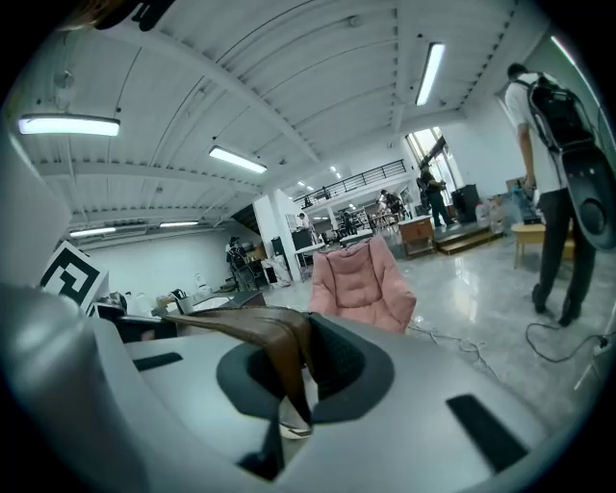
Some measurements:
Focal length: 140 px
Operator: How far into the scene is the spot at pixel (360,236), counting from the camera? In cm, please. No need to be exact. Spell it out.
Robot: two hundred eighty-four centimetres
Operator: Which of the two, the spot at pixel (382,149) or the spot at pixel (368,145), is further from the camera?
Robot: the spot at pixel (382,149)
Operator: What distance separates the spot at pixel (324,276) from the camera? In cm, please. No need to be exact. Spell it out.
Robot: one hundred twelve centimetres
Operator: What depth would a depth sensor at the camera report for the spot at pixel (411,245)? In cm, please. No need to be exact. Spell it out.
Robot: two hundred sixty-two centimetres
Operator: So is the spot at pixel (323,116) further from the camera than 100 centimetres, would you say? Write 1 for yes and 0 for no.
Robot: 1
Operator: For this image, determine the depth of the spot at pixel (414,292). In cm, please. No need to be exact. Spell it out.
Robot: one hundred fifty centimetres
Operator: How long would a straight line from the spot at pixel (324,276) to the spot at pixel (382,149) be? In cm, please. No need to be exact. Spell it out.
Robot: five hundred seventy-nine centimetres
